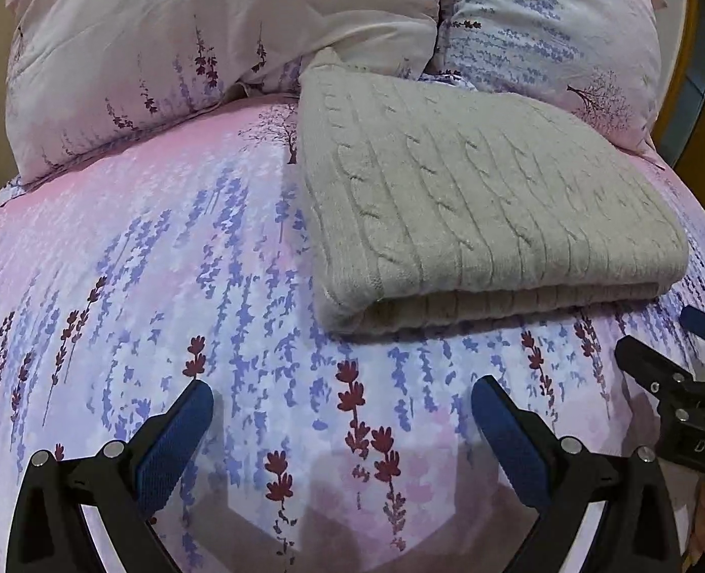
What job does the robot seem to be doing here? Folding or handling a knitted item
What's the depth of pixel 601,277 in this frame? 10.9 cm
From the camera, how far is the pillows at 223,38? 18.7 cm
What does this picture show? It shows black and blue gripper fingers in front of a folded cable-knit item on a bed with floral bedding.
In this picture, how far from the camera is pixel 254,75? 23.2 cm
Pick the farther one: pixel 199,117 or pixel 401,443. pixel 199,117
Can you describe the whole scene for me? A folded beige-grey cable-knit item lies on a bed covered with a pink, white and purple floral sheet. Pillows with a similar floral print sit at the back. Black gripper fingers with blue pads reach in from the bottom, and part of another black gripper shows at the right edge.
